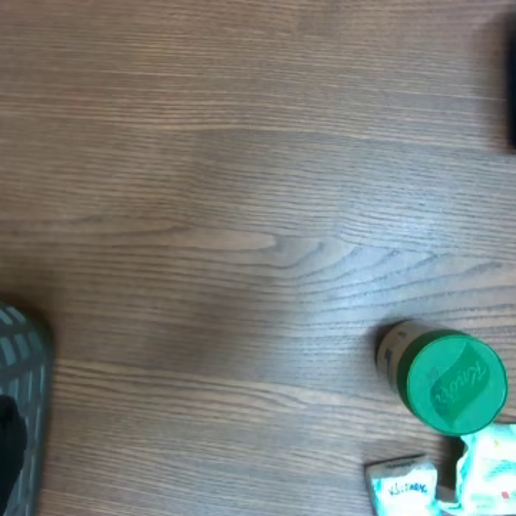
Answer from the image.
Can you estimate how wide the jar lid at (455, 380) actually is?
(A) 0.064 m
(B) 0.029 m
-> A
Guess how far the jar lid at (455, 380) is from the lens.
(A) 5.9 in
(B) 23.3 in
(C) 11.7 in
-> C
